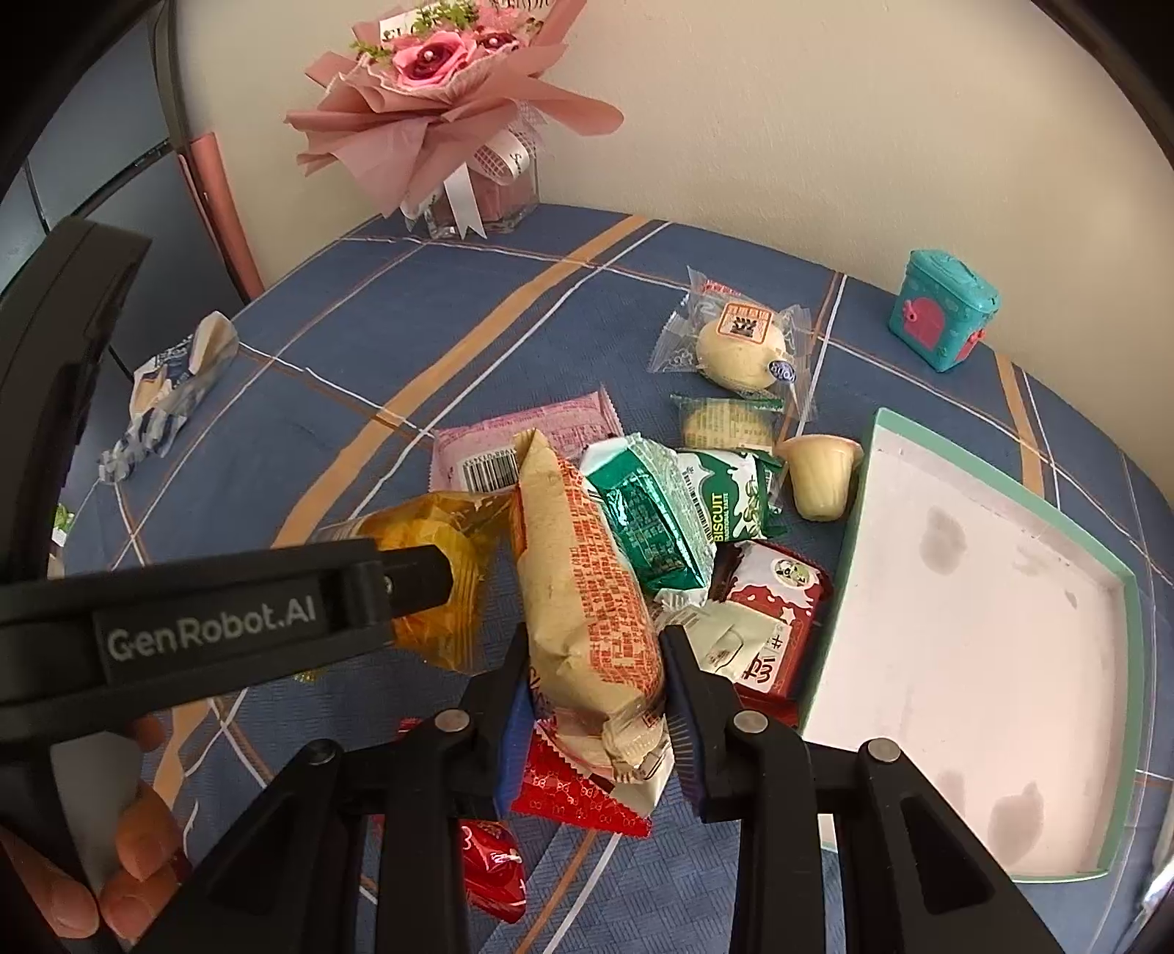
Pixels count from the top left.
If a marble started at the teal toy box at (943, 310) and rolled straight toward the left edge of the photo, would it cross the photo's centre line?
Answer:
yes
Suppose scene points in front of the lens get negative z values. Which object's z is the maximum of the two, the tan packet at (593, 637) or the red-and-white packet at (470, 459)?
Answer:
the tan packet
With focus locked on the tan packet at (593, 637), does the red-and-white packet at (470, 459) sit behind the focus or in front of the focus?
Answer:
behind the focus
